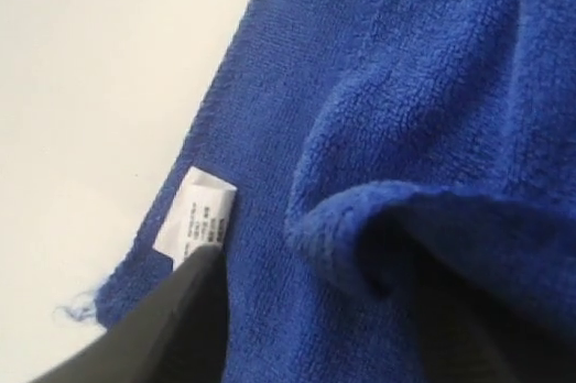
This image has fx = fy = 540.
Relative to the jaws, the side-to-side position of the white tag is 30 mm left.
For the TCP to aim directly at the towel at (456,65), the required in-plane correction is 30 mm right and 46 mm up.
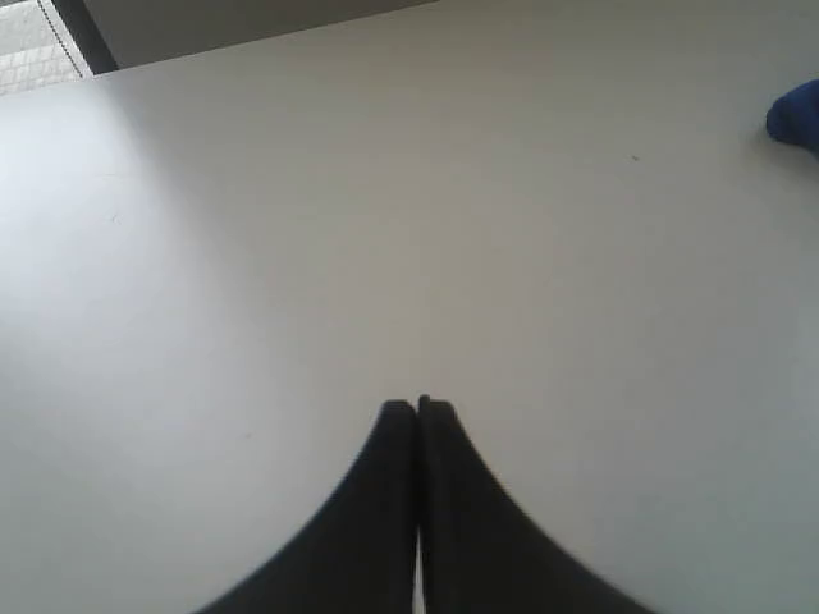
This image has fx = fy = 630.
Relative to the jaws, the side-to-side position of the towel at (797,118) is 212 mm right.
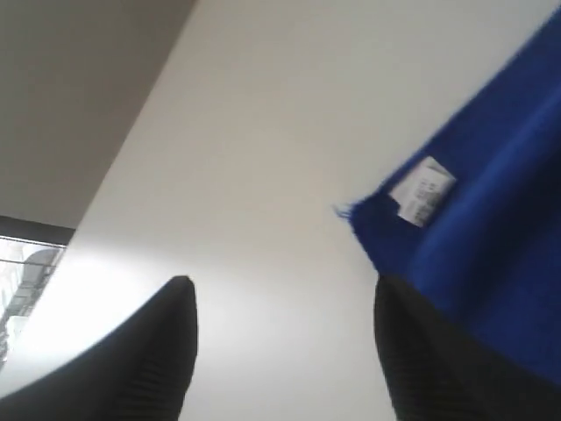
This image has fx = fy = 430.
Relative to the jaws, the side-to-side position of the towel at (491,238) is 81 mm right.
